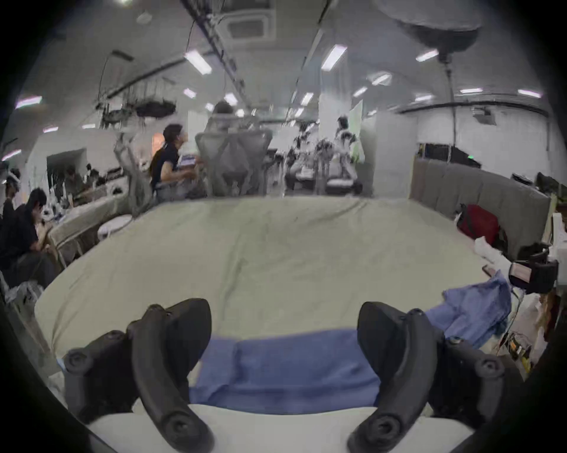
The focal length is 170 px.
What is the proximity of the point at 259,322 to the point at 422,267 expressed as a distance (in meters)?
0.466

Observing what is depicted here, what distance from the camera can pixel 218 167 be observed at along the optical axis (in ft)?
3.586

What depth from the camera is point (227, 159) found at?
1.057 meters

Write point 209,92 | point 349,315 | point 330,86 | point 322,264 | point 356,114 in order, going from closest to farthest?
point 349,315
point 322,264
point 356,114
point 330,86
point 209,92

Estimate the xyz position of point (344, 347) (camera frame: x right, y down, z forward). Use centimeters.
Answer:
(9.5, 19.1, 21.0)

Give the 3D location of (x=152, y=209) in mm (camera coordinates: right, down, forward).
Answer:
(-933, -125, 958)

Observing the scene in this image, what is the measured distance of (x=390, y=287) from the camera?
324 millimetres

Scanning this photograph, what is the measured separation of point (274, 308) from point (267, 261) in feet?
0.514

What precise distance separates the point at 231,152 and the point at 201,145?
208mm

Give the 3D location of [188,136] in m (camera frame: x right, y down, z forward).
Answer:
(-3.755, -3.602, 5.323)

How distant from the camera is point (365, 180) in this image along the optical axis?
3.219 meters

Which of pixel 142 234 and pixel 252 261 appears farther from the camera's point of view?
pixel 142 234

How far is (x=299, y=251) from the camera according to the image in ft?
1.598

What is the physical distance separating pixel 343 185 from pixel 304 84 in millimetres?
5836

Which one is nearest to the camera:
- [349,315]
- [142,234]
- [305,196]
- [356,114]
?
[349,315]

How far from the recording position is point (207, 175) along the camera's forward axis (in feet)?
3.702

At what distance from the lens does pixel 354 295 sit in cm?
31.5

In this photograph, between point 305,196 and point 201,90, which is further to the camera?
point 201,90

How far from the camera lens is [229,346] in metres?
0.215

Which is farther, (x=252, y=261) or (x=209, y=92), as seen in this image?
(x=209, y=92)

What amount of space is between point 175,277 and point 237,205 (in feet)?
2.033

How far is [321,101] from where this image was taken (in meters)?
4.690

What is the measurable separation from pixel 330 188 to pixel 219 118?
7.934 ft
